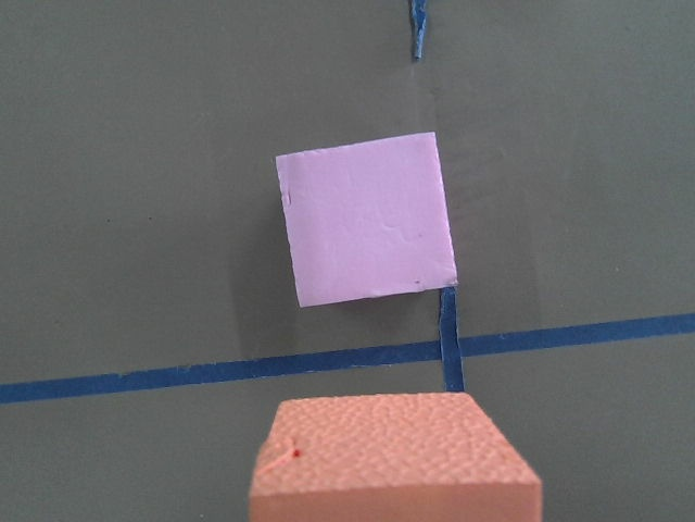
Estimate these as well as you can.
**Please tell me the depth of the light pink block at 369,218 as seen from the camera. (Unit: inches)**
7.7

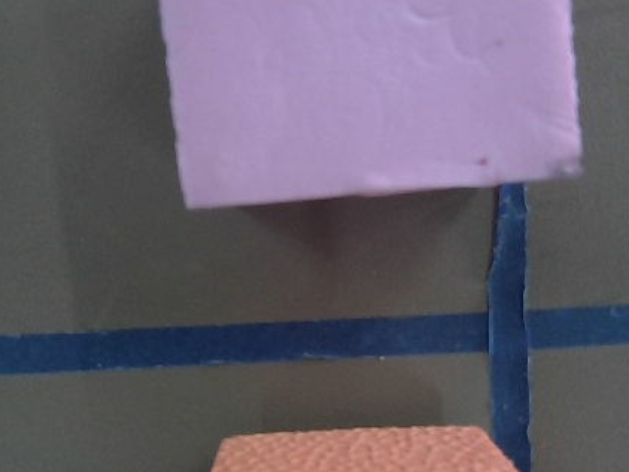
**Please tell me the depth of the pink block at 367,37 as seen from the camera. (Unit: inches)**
4.2

